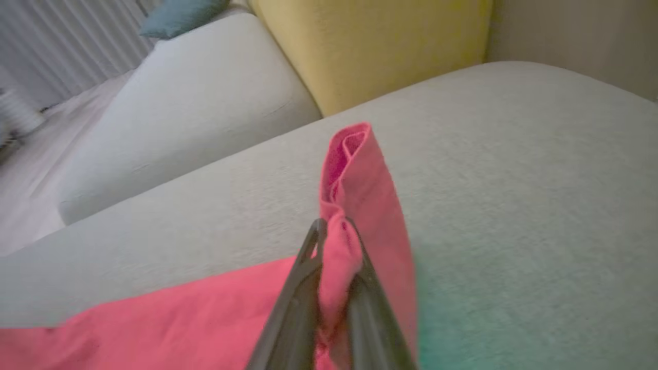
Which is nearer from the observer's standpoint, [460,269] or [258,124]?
[460,269]

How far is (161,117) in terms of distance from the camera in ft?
1.648

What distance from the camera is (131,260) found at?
0.227 m

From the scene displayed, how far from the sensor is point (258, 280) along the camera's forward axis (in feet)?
0.524

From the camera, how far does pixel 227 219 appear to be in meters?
0.230

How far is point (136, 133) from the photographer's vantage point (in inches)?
19.31

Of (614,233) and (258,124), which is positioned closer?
(614,233)

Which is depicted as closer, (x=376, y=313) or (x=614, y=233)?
(x=376, y=313)

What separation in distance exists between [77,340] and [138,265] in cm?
7.1

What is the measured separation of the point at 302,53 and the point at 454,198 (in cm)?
41.0

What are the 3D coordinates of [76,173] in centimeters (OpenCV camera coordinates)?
(-49.7, -6.4, 48.0)

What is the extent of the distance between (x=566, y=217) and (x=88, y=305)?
1.200ft

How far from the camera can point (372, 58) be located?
38.5 centimetres

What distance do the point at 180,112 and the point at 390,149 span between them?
45.3 centimetres

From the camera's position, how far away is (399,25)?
359 millimetres

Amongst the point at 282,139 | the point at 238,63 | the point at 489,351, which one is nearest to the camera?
the point at 489,351

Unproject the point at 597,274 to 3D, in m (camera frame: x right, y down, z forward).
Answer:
(0.150, 0.038, 0.134)

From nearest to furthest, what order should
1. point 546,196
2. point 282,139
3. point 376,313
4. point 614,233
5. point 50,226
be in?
1. point 376,313
2. point 614,233
3. point 546,196
4. point 282,139
5. point 50,226

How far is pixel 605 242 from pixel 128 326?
0.301 meters

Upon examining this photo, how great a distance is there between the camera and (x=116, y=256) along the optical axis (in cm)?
23.9

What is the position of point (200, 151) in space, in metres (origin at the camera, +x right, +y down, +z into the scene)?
(-0.234, -0.099, 0.460)

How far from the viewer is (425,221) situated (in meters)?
0.180

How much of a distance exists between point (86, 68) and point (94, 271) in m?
3.865
